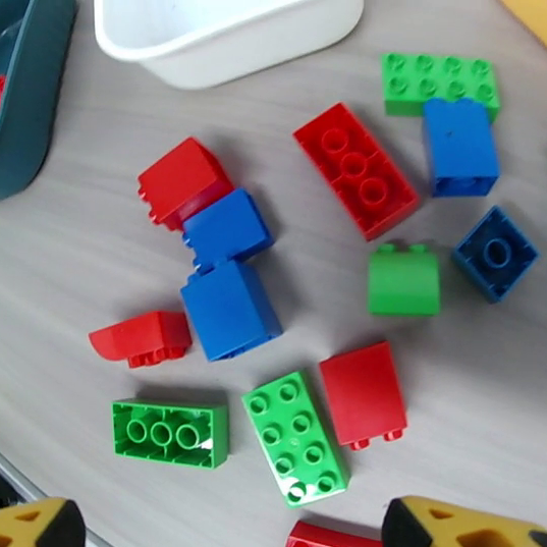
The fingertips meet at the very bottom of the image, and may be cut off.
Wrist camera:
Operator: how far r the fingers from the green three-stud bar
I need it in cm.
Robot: 13.2
